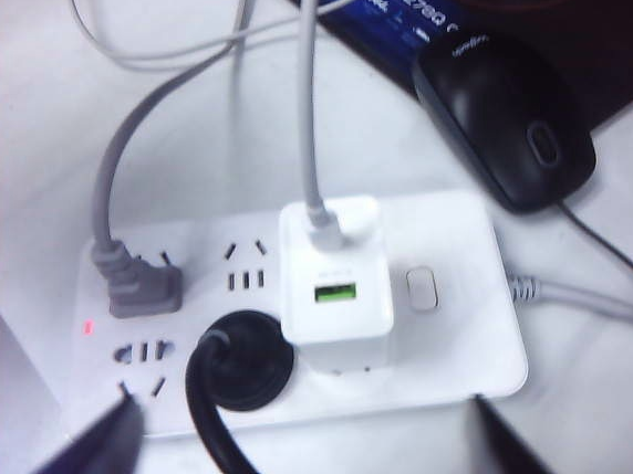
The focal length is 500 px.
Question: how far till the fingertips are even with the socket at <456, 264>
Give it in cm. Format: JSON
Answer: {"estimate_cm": 11.3}

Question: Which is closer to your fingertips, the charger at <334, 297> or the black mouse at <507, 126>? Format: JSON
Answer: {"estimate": "charger"}

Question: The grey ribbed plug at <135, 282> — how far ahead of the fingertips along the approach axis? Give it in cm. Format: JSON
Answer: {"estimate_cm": 8.9}

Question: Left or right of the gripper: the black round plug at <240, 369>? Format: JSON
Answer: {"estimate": "left"}

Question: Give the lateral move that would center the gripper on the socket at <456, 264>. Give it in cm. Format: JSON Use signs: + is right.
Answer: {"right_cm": 5.2}

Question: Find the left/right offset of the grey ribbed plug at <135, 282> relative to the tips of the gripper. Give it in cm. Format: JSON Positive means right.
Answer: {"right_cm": -7.8}

